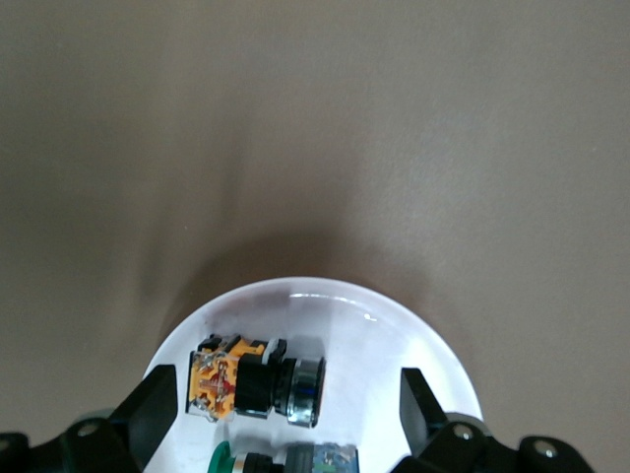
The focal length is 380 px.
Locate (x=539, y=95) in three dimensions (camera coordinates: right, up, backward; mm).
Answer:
(113, 73, -192)

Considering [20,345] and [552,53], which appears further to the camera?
[20,345]

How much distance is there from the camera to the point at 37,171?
0.208 m

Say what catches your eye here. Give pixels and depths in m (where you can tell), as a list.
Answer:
- green-capped switch [285,459]
- orange switch [251,380]: 0.182 m
- small white plate [394,335]: 0.201 m

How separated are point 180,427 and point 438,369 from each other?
0.146 metres

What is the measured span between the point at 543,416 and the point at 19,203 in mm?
316

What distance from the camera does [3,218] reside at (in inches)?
8.35

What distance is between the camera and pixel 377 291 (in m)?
0.207

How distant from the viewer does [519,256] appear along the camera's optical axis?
201 millimetres

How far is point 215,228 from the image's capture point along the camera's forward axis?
8.16 inches

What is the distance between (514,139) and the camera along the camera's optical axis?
0.640 ft

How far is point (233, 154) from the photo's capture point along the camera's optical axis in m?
0.203

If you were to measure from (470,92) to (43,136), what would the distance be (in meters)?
0.229

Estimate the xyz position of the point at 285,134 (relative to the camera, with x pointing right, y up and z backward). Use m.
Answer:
(-0.017, 0.054, -0.200)

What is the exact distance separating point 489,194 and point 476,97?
5.0 cm

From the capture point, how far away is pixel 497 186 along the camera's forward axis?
0.650ft

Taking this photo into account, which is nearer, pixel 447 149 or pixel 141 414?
pixel 141 414

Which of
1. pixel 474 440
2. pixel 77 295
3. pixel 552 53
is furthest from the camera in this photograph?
pixel 77 295
